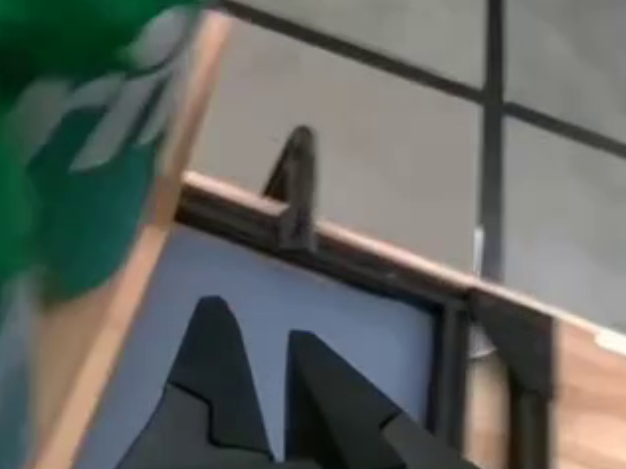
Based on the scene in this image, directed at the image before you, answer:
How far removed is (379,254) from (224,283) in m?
0.10

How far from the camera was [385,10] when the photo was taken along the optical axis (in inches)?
76.12

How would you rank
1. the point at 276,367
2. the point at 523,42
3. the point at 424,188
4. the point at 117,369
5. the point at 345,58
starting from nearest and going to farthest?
the point at 117,369 → the point at 276,367 → the point at 424,188 → the point at 345,58 → the point at 523,42

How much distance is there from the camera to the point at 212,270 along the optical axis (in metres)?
0.40

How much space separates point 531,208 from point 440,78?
0.45 m

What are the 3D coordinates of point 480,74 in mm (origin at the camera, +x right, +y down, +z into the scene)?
(465, -453, 1900)

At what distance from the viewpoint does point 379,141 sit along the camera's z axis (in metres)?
1.62

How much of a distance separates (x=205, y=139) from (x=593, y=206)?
1008mm

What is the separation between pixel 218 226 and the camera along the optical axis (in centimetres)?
40.8

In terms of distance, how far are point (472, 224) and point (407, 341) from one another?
1192 mm

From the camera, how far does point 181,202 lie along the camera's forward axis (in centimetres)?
40.3

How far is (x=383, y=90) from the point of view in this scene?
173.6 centimetres

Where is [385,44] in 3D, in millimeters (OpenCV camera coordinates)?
(194, -530, 1842)

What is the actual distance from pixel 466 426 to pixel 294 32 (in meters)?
1.52

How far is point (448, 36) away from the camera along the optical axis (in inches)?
77.11

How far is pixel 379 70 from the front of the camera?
1778 millimetres

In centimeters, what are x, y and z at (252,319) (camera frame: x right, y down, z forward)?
(-3.8, 5.2, 38.8)

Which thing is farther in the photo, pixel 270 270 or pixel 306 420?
pixel 270 270

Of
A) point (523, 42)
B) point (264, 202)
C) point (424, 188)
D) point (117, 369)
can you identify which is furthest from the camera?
point (523, 42)

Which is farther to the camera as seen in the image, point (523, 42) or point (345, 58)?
point (523, 42)

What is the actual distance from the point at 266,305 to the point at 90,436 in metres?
0.13

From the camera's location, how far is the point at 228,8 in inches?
67.68

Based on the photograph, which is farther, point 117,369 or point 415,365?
point 415,365
